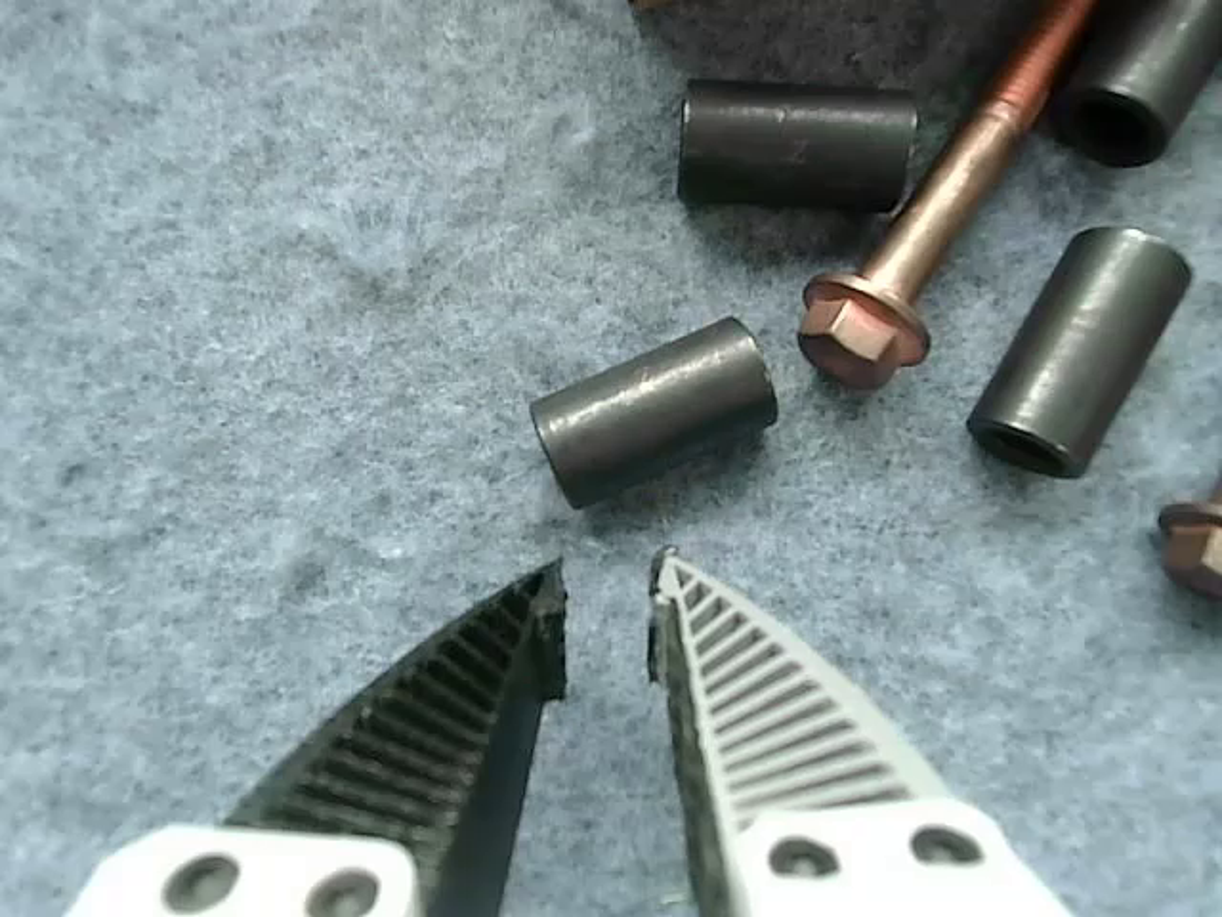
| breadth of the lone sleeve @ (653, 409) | 0.7 inches. |
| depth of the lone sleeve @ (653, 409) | 4.9 inches. |
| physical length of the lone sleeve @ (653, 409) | 1.3 inches. |
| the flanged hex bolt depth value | 4.9 inches. |
